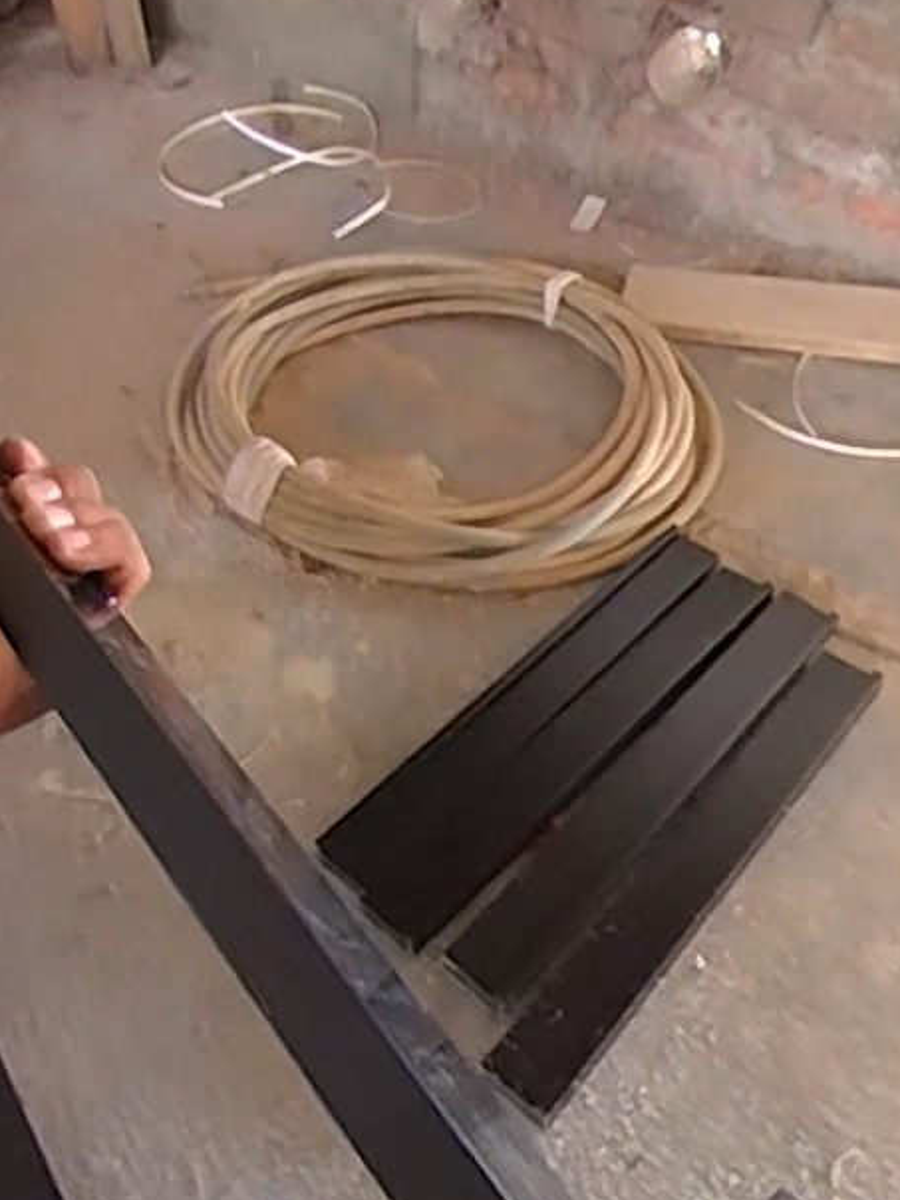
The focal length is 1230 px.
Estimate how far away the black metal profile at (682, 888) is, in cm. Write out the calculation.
Edge pixels: (849, 662), (512, 1096)
True size ~ 34.4 cm
Apparent size = sqrt((849 - 512)**2 + (1096 - 662)**2) = 549 px
Distance = focal length * true size / apparent size = 1230 * 34.4 / 549 = 77.1 cm
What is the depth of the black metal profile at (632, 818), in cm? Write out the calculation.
Edge pixels: (801, 601), (473, 988)
True size ~ 32.7 cm
Apparent size = sqrt((801 - 473)**2 + (988 - 601)**2) = 507 px
Distance = focal length * true size / apparent size = 1230 * 32.7 / 507 = 79.3 cm
